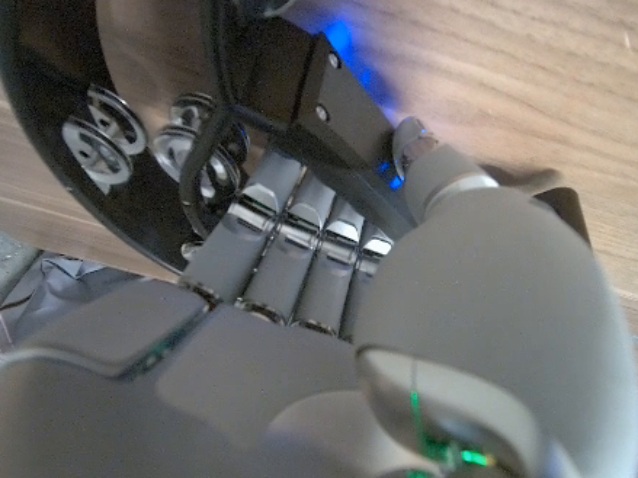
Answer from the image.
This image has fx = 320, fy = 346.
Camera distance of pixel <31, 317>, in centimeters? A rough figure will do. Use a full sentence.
Looking through the camera, pixel <31, 317> is about 47 cm away.
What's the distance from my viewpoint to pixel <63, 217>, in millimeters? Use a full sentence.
The estimated depth of pixel <63, 217> from the camera is 370 mm.
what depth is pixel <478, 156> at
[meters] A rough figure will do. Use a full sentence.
The z-distance from the camera to pixel <478, 156> is 0.16 m.
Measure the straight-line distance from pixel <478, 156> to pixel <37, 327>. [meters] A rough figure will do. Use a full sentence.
The distance from pixel <478, 156> to pixel <37, 327> is 0.57 m.
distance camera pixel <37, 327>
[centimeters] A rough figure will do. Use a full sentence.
The camera sees pixel <37, 327> at a depth of 46 cm.
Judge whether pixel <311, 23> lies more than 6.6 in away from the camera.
No
